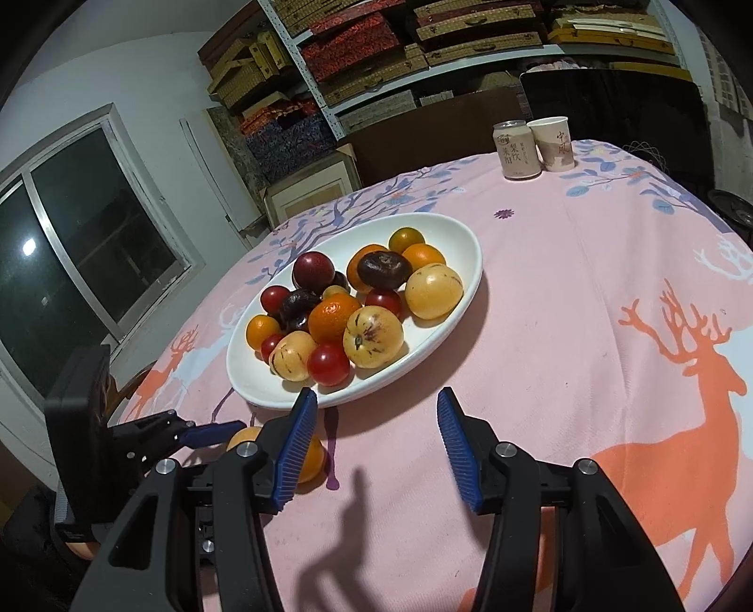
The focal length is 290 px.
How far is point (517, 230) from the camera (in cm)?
27.2
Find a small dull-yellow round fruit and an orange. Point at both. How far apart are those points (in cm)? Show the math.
Small dull-yellow round fruit: pixel (432, 287), depth ≈ 19.7 cm
Orange: pixel (328, 319), depth ≈ 20.8 cm
Difference across the image ≈ 7.7 cm
Depth difference = 20.8 − 19.7 = 1.1 cm
Straight-line distance = √(difference across the image² + depth difference²) = √(7.7² + 1.1²) = 7.8 cm
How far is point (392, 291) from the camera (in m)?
0.22
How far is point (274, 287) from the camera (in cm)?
26.8
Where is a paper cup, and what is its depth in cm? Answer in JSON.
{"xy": [550, 132], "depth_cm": 30.7}
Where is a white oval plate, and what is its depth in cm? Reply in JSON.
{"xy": [252, 379], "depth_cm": 23.3}
